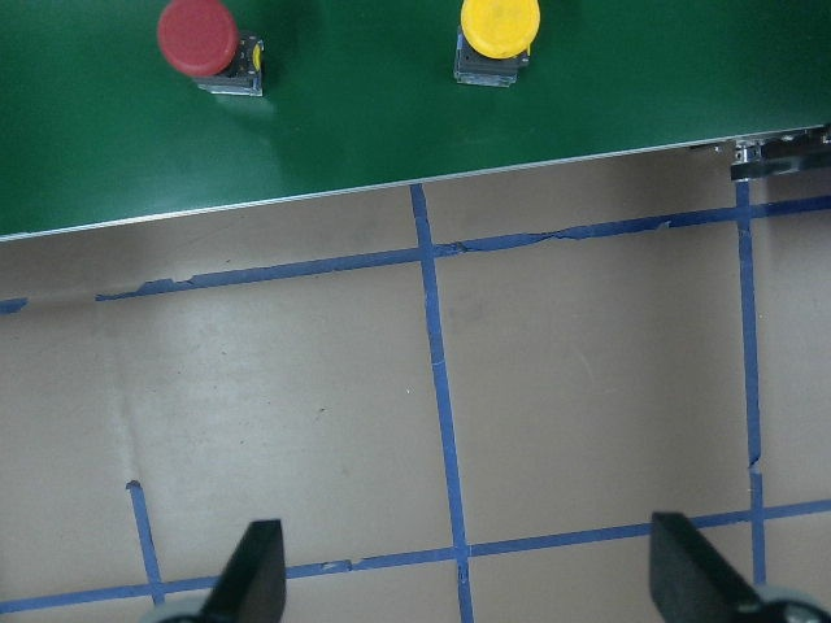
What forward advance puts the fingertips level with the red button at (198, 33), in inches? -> 7.0 in
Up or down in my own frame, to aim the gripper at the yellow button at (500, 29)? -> up
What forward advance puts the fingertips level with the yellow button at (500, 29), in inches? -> 7.3 in
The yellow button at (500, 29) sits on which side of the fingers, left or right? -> right
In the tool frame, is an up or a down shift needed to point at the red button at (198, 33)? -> up
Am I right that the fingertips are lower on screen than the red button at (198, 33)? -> yes
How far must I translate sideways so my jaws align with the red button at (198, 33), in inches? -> left 5.0 in
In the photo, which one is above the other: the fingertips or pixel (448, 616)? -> the fingertips
